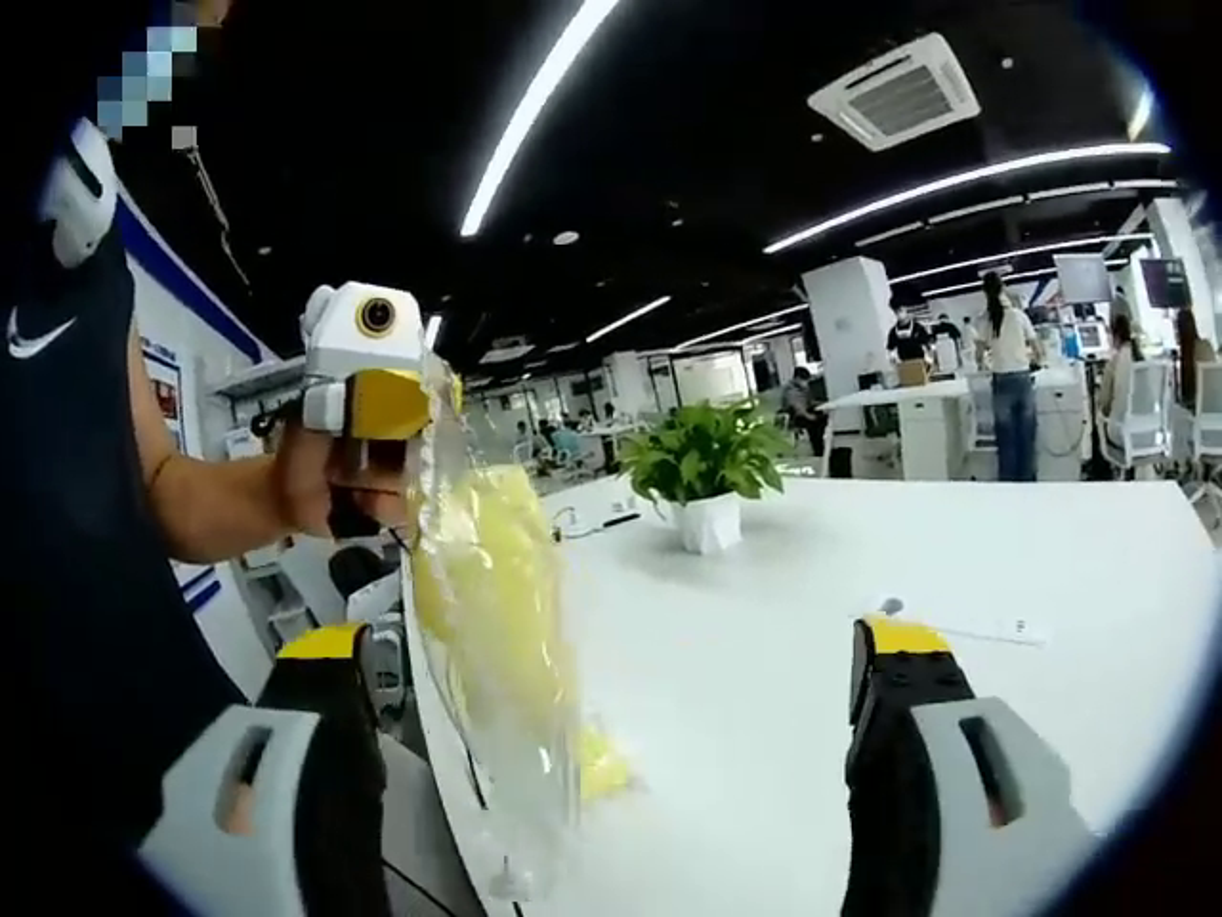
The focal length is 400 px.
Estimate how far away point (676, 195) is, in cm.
293.1
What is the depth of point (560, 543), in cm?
113.4
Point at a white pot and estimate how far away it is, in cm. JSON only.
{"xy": [709, 524], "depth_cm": 80.8}
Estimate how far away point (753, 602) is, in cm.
58.9
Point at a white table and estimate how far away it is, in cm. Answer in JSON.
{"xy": [802, 633], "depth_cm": 46.8}
